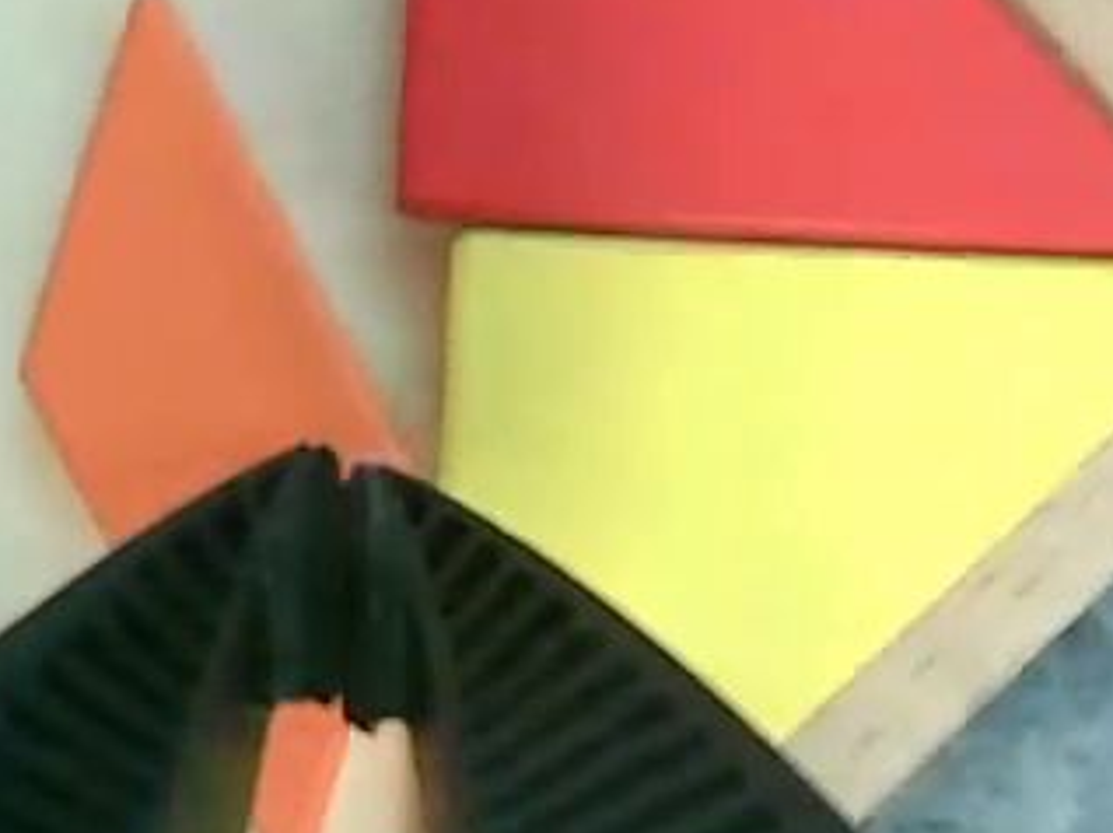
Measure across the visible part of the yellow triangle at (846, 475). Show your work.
Actual span: about 3.6 cm
Edges: (837, 690), (856, 253)
Apparent span = sqrt((856 - 837)^2 + (690 - 253)^2) = 437 px
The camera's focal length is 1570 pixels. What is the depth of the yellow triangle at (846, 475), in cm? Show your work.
Depth = focal length * actual span / apparent span = 1570 * 3.6 / 437 = 12.9 cm
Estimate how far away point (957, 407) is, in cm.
13.2
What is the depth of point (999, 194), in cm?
13.3
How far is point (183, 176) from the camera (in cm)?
13.6
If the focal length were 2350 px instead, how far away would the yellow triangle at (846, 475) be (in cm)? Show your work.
Depth = focal length * actual span / apparent span = 2350 * 3.6 / 437 = 19.4 cm
